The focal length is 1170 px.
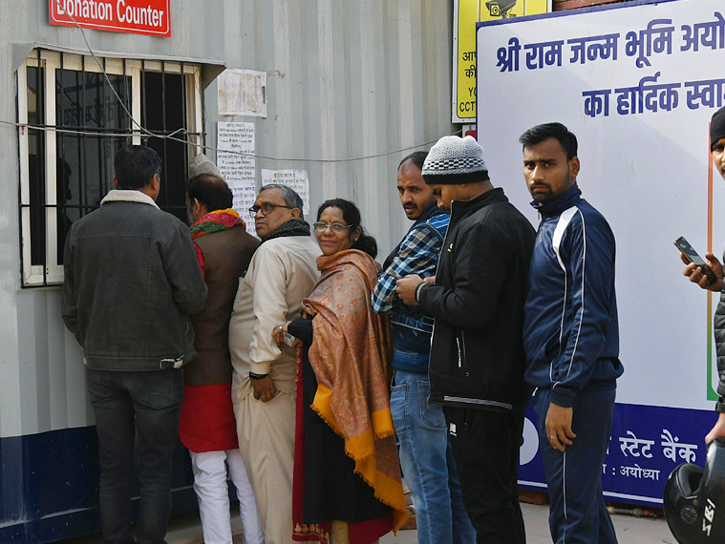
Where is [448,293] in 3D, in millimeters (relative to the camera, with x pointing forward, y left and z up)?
(4063, -299, -75)

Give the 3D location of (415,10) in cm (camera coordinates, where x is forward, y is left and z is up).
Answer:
(698, -31, 155)

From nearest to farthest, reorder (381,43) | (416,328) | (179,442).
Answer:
(416,328), (179,442), (381,43)

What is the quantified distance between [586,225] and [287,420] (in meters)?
1.83

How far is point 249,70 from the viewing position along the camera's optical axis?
6025 millimetres

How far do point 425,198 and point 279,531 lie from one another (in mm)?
1592

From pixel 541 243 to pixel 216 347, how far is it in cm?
185

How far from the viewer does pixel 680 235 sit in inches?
237

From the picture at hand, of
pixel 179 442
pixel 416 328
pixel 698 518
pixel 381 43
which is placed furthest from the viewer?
pixel 381 43

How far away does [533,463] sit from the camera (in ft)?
21.4

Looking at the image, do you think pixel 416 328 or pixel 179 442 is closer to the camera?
pixel 416 328

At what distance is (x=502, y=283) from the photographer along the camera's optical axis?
404 cm

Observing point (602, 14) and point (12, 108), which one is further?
point (602, 14)

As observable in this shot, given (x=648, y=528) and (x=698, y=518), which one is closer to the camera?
(x=698, y=518)

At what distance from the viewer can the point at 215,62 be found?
5782 millimetres

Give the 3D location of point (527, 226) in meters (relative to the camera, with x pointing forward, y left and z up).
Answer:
(4.17, -0.59, 0.16)

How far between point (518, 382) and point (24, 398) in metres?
2.27

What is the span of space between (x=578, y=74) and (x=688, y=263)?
298 cm

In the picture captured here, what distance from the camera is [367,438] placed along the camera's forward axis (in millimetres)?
4652

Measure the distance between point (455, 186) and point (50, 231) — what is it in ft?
6.70

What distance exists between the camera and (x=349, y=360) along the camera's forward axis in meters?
4.68

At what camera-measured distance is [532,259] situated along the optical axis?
158 inches

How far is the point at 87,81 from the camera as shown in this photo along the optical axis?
5.48 meters
